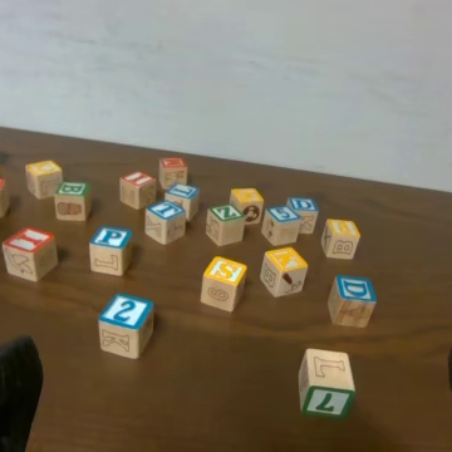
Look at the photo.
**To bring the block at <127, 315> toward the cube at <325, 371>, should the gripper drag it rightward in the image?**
Yes.

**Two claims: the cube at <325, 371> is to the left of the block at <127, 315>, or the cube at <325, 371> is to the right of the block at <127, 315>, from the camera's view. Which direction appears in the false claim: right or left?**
Left.

